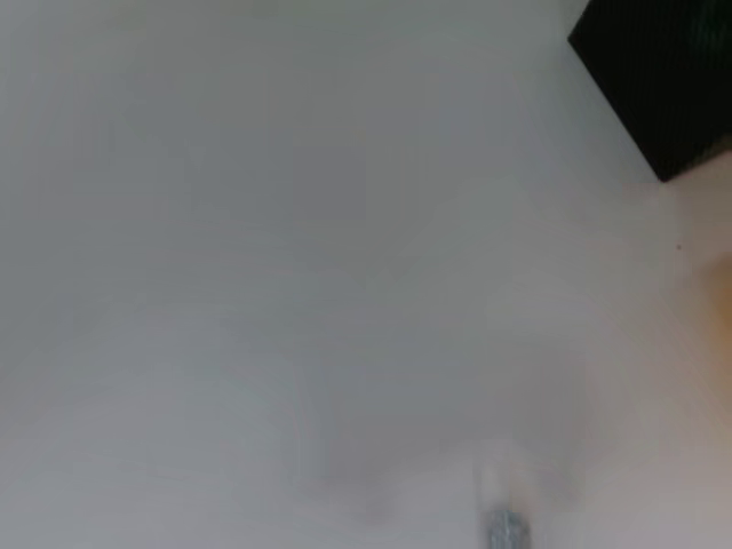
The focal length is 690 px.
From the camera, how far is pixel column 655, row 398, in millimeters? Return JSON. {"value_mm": 243}
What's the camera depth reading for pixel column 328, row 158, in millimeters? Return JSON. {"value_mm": 257}
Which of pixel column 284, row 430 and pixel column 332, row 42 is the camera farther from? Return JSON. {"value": "pixel column 332, row 42"}
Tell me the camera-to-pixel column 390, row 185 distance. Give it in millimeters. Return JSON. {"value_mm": 256}
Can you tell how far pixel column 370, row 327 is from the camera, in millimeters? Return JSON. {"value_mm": 242}
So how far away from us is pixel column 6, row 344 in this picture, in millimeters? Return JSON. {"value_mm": 232}
